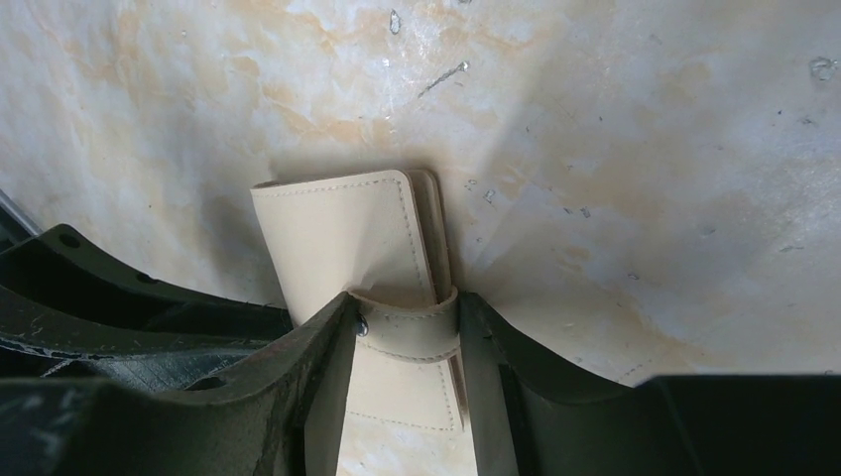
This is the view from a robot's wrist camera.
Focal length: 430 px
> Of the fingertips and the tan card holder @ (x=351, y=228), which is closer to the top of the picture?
The tan card holder @ (x=351, y=228).
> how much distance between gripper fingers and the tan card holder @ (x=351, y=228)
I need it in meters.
0.032 m.
